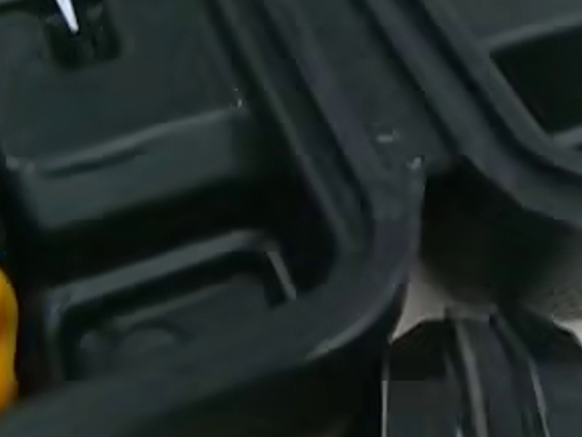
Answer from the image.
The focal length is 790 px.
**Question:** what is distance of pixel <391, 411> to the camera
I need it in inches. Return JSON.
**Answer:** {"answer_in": 2.7}

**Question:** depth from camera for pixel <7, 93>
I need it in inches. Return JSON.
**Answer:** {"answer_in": 3.8}

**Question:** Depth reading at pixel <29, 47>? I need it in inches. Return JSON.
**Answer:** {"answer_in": 4.0}

